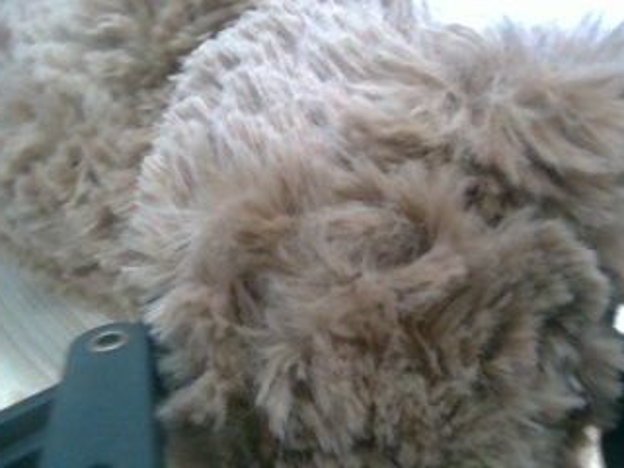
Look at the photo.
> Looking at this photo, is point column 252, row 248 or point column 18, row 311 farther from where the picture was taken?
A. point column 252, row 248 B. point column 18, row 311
B. point column 18, row 311
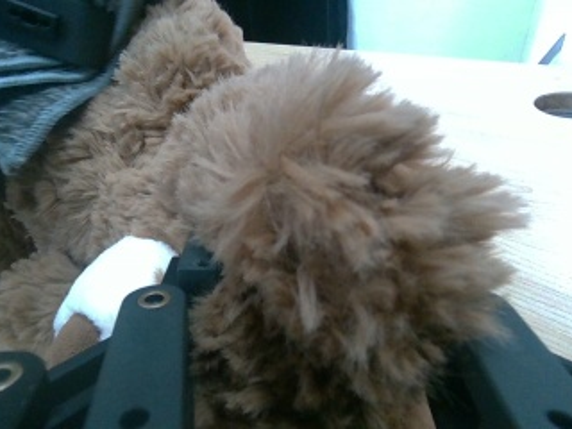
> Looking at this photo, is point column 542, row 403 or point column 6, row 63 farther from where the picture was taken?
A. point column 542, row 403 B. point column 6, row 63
B. point column 6, row 63
